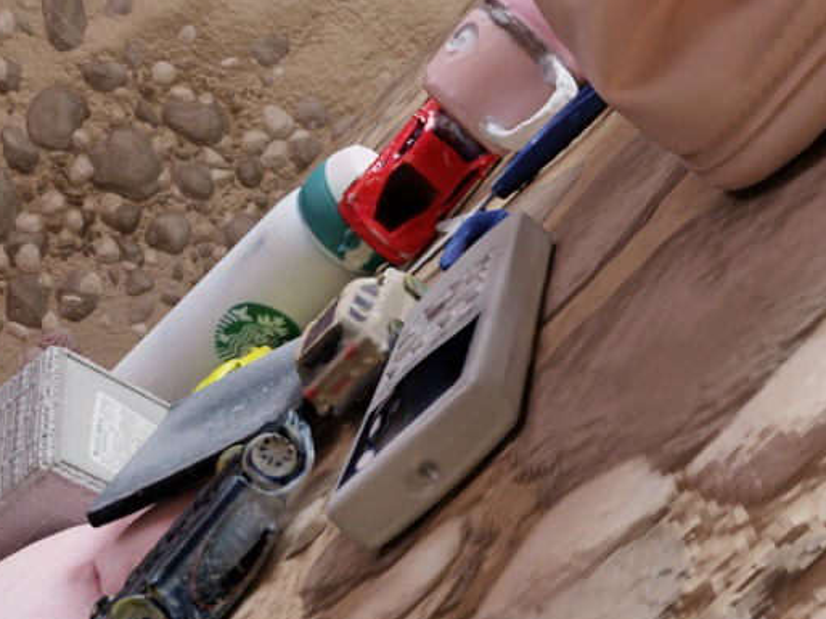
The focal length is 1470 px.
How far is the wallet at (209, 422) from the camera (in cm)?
59.0
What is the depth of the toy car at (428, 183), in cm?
73.3
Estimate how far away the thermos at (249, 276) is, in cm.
80.4
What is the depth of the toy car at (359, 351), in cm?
55.3
